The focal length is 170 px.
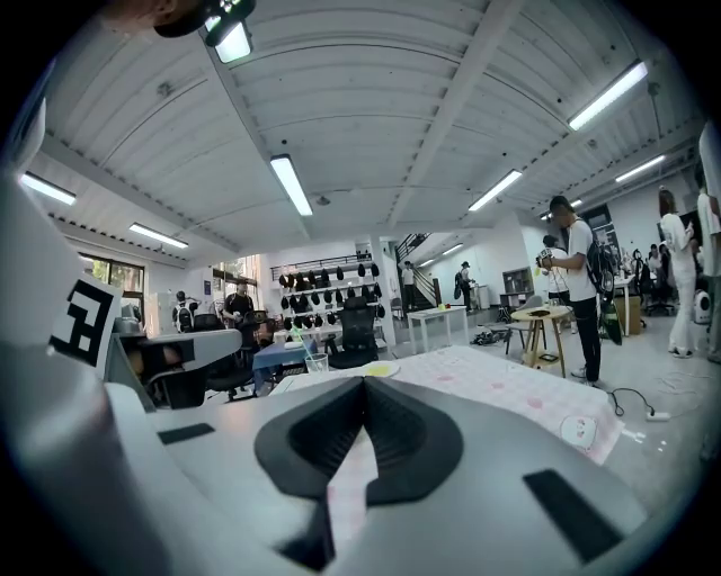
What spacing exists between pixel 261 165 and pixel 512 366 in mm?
2492

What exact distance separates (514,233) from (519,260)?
2.429 feet

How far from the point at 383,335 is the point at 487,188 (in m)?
3.85

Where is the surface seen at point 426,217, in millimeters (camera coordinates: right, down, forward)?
(1587, -1868, 3957)

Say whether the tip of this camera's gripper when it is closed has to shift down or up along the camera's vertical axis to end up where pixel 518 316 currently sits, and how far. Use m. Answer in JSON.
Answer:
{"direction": "down", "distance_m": 0.178}

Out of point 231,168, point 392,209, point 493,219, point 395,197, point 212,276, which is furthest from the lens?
point 212,276

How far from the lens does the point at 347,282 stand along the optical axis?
3.50 metres

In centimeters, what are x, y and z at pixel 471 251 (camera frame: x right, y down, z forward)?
(347.1, -129.2, 487.2)

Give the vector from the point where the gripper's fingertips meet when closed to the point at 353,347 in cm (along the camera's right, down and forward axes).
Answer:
(-13.4, 70.6, 214.2)

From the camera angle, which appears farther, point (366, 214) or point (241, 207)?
point (366, 214)

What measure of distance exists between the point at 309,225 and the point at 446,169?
291.0 cm

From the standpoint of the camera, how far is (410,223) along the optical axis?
407.1 cm

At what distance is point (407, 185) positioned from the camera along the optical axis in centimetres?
249.3

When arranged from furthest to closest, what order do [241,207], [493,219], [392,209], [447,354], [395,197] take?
[493,219] → [392,209] → [395,197] → [241,207] → [447,354]

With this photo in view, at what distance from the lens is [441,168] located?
2196mm

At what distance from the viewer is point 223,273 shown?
537.2cm

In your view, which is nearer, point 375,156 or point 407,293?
point 375,156

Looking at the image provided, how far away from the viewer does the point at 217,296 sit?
4920 mm

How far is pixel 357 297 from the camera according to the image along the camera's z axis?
7.591 ft

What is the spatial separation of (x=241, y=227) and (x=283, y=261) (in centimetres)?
324.0

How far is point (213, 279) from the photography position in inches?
187.05

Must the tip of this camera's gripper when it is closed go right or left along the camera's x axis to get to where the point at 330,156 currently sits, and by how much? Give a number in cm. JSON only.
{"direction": "left", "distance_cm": 41.1}

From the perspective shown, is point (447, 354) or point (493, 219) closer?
point (447, 354)

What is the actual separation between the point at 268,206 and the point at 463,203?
13.156 feet

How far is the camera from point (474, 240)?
15.591ft

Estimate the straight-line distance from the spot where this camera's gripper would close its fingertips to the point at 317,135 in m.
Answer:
2.29

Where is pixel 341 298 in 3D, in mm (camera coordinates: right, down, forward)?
(-420, 142, 3279)
